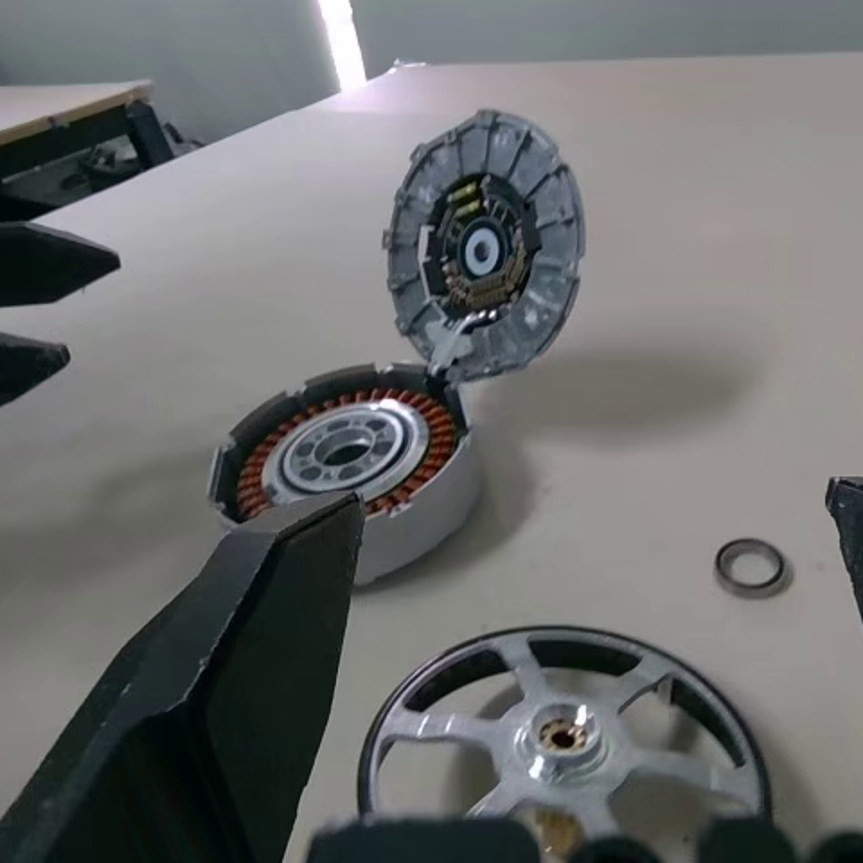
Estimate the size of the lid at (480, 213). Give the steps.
True span ≈ 8.7 cm
Endpoints: (469, 119), (501, 373)
Span in pixels = √((501 - 469)² + (373 - 119)²) = 256 px
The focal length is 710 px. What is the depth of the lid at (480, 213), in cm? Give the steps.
Depth = focal length · true span / span in pixels = 710 · 8.7 / 256 = 24.1 cm
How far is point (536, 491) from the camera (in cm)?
24.5
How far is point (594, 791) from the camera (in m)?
0.140
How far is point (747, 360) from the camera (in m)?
0.282
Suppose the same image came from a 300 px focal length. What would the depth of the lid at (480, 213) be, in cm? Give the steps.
Depth = focal length · true span / span in pixels = 300 · 8.7 / 256 = 10.2 cm
